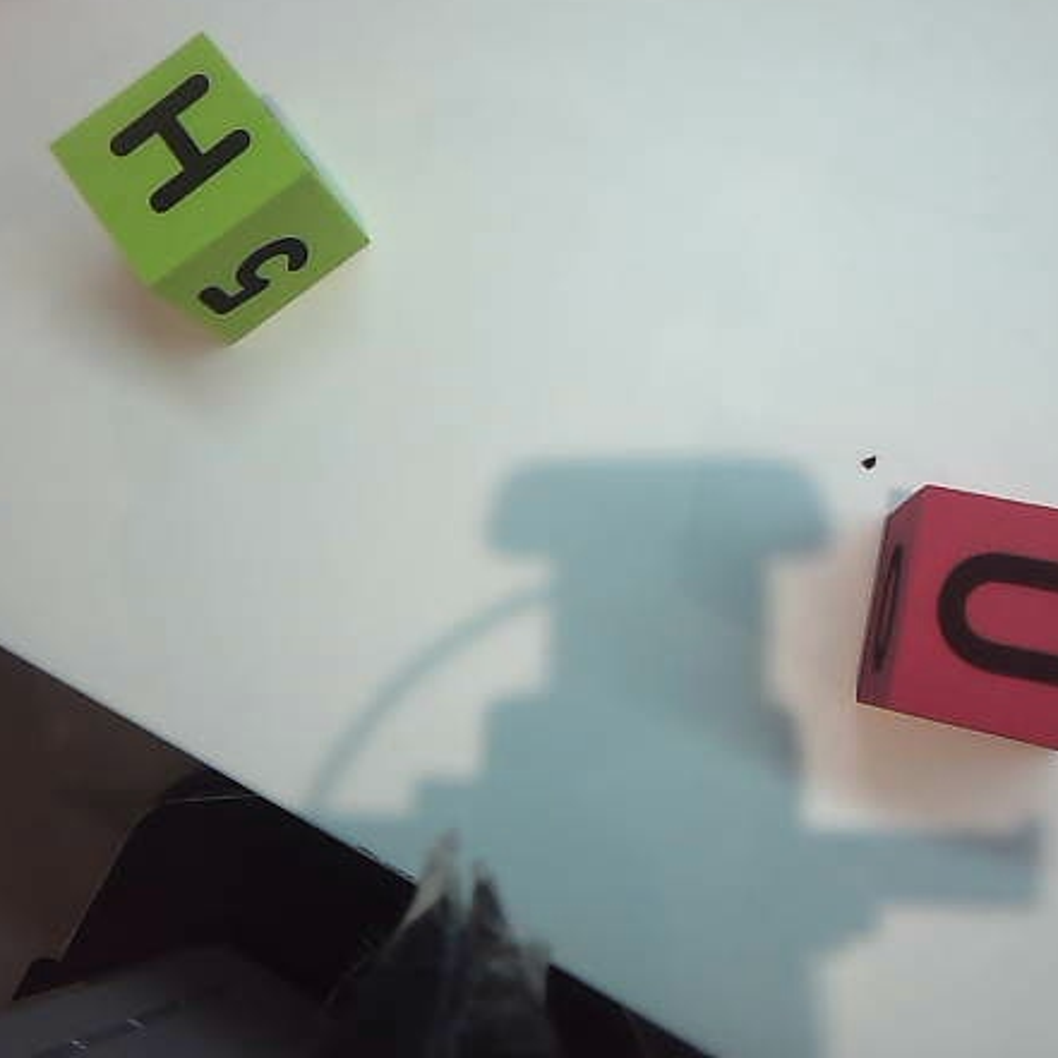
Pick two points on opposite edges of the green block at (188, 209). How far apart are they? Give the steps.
True span ~ 5.1 cm
Opposite edges: (126, 256), (289, 134)
Apparent span = sqrt((289 - 126)**2 + (256 - 134)**2) = 204 px
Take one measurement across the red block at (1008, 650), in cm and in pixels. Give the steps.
True span ~ 4.9 cm
Opposite edges: (993, 734), (1036, 507)
Apparent span = sqrt((1036 - 993)**2 + (734 - 507)**2) = 231 px
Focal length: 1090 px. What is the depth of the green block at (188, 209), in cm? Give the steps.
Depth = focal length * true span / apparent span = 1090 * 5.1 / 204 = 27.2 cm
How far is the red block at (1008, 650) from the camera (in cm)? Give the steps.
Depth = focal length * true span / apparent span = 1090 * 4.9 / 231 = 23.1 cm
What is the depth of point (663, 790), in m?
0.284
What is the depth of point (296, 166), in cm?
27.4
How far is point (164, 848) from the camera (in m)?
0.872
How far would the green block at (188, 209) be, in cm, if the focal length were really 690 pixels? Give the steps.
Depth = focal length * true span / apparent span = 690 * 5.1 / 204 = 17.2 cm
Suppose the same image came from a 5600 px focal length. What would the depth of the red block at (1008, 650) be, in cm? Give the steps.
Depth = focal length * true span / apparent span = 5600 * 4.9 / 231 = 118.8 cm
